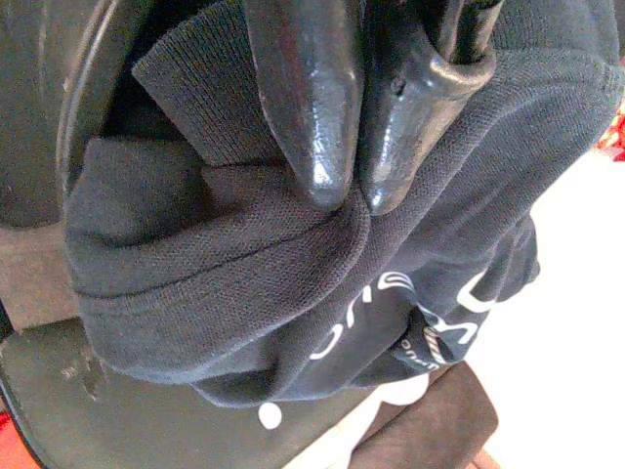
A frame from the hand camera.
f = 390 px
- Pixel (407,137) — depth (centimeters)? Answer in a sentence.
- Relative to the camera, pixel (407,137) sits at a depth of 6.9 cm.
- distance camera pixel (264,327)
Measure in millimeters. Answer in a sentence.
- The distance from the camera to pixel (264,327) is 97 mm.
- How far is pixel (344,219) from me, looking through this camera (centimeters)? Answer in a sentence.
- Relative to the camera, pixel (344,219) sits at a depth of 9.2 cm.
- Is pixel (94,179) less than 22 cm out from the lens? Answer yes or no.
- yes
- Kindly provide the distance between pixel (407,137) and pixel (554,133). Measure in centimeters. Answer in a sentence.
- Pixel (407,137) and pixel (554,133) are 6.7 cm apart.
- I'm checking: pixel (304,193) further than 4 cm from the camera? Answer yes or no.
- yes
